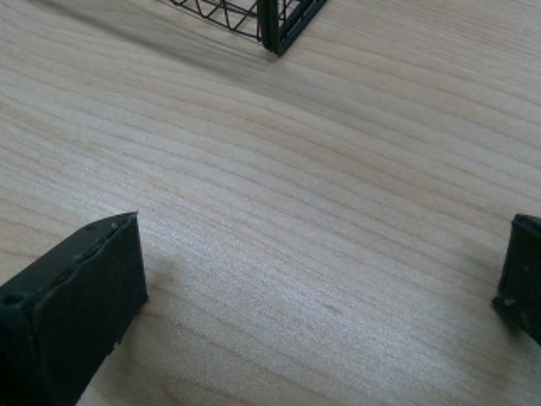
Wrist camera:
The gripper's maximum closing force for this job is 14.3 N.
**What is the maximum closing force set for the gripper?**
The maximum closing force is 14.3 N.

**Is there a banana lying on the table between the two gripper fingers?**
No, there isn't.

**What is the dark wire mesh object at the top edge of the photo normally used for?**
Holding or storing items

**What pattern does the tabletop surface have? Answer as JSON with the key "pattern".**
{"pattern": "wood grain"}

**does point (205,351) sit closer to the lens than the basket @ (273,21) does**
Yep.

